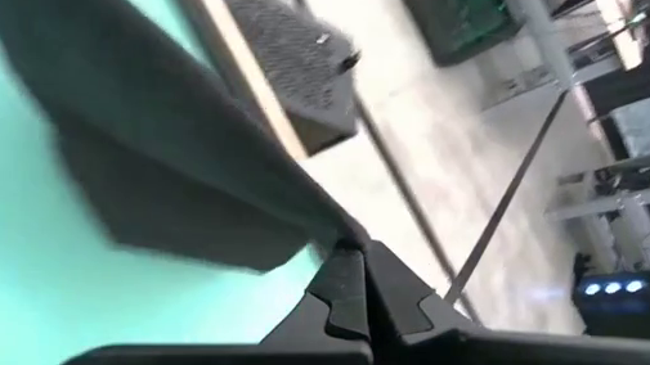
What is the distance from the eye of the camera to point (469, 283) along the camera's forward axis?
81.38 inches

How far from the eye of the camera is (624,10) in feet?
7.618

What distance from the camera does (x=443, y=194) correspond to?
2.151 meters

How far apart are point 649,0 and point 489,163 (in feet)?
4.263

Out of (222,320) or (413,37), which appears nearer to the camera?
(222,320)

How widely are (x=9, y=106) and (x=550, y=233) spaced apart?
10.792 ft

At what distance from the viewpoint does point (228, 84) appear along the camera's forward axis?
0.325 metres

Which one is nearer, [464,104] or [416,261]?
[416,261]

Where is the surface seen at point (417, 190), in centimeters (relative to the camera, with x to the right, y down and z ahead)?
(44.1, 4.1, 200.7)

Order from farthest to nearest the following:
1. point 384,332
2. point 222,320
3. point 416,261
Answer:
point 416,261
point 222,320
point 384,332

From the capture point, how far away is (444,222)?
81.85 inches

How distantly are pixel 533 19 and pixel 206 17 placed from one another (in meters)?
2.568

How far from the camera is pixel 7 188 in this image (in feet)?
0.670

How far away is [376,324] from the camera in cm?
7.8

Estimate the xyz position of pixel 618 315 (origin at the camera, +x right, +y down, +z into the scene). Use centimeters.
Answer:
(192.5, 87.6, 276.0)

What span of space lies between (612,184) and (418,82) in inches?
72.51

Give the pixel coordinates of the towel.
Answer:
(153, 148)

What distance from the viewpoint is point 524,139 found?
3173 millimetres
